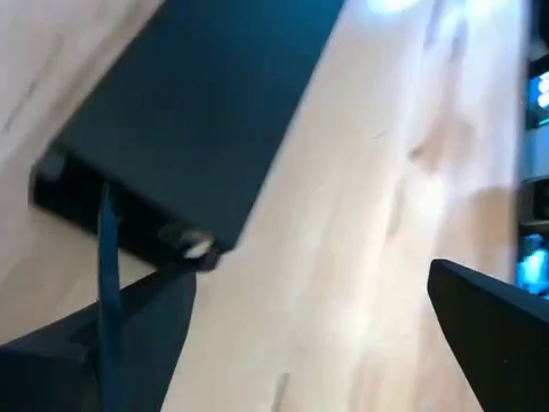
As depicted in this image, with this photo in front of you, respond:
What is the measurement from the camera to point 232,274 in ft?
0.471

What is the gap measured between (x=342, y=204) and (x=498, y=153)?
0.184m

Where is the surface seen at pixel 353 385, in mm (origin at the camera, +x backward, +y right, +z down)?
(-172, 37, 84)

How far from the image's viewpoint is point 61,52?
0.392ft

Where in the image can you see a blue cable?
(106, 263)

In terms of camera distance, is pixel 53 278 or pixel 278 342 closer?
pixel 53 278

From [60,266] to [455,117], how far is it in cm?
25.8

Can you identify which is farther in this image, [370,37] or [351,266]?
[370,37]

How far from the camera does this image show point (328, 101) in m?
0.190

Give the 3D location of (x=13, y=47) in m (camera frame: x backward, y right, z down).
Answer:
(-0.112, -0.081, -0.049)

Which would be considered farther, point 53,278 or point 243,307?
point 243,307

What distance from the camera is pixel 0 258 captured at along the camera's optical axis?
0.100m

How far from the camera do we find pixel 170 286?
8.3 cm

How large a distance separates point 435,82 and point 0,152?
0.251 meters

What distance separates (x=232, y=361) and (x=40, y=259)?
0.248 ft

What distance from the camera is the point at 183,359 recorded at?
12.7 cm

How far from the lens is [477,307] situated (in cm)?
7.5

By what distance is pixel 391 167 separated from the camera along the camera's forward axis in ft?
0.686
